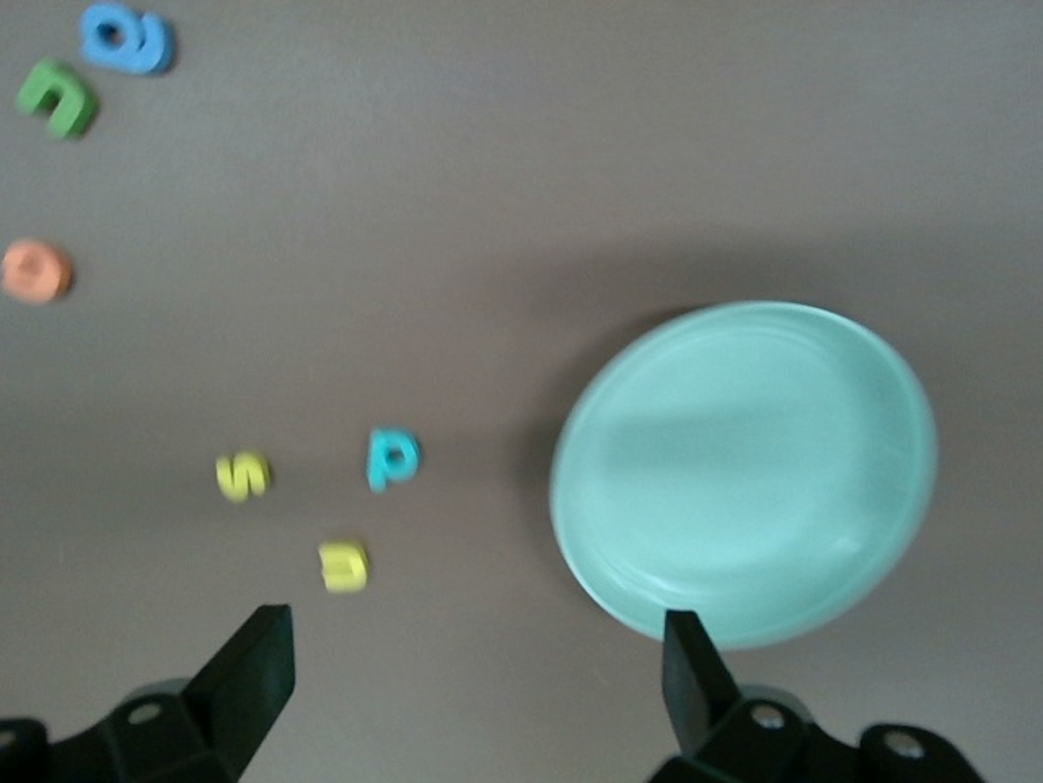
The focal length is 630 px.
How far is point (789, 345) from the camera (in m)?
0.321
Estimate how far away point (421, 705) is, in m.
0.400
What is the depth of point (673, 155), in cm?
29.8
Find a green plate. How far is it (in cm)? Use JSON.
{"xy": [743, 472], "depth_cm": 34.7}
